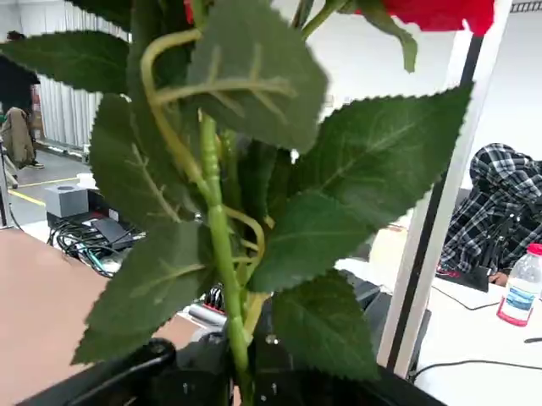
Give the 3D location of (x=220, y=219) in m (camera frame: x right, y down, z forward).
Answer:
(-0.013, 0.003, 0.081)

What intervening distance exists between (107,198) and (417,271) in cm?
37.6

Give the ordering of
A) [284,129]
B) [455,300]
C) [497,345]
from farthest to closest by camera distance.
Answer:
[455,300]
[497,345]
[284,129]

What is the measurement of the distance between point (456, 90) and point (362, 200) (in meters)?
0.030

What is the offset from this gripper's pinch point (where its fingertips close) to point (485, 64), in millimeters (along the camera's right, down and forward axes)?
(214, -189, 159)

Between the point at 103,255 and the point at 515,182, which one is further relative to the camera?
the point at 515,182

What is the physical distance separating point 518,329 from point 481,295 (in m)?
0.151

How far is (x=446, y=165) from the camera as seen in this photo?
0.224ft

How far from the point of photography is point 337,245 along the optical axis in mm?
70

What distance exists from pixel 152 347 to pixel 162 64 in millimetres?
83

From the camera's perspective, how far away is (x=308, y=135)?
63 millimetres

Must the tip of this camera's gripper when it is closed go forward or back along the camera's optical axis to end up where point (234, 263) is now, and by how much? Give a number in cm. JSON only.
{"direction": "back", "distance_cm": 7.0}

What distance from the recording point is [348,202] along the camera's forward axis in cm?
7.6

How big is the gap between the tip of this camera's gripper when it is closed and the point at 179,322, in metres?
0.580

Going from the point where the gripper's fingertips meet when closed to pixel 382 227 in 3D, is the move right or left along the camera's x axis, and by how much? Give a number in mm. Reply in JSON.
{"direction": "right", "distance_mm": 33}

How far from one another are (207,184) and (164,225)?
14mm

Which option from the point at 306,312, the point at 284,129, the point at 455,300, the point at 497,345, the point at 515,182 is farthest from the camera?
the point at 515,182

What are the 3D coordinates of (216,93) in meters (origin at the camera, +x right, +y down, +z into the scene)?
(-0.011, -0.022, 0.064)

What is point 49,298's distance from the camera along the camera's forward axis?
0.707 metres

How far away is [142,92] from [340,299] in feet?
0.218

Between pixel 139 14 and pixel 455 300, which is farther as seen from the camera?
pixel 455 300

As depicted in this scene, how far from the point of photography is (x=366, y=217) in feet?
0.239

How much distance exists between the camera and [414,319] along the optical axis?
40.3cm

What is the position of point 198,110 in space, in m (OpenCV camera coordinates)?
(-0.017, -0.022, 0.075)

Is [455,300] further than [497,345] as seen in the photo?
Yes

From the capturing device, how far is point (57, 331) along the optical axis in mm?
615

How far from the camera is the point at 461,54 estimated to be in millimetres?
320
